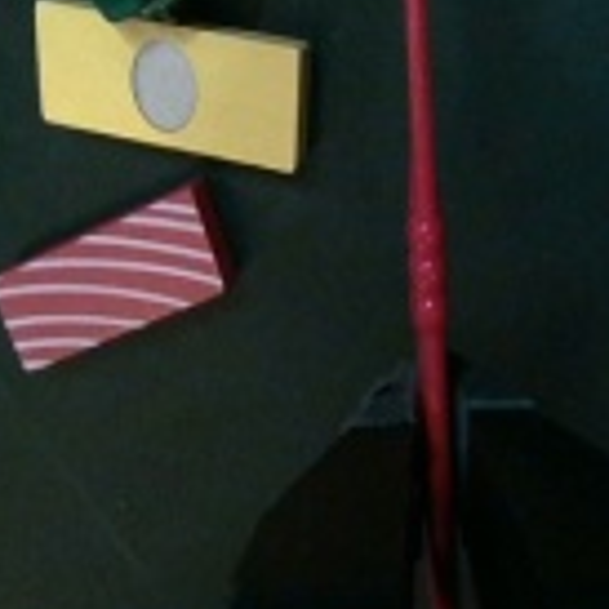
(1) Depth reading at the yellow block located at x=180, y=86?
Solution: 19.5 cm
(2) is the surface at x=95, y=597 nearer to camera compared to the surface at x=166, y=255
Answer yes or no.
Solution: no
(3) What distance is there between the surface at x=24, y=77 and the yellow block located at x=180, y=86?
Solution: 5.6 cm
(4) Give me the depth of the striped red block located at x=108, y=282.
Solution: 22.1 cm
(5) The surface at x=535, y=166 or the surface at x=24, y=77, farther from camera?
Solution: the surface at x=24, y=77
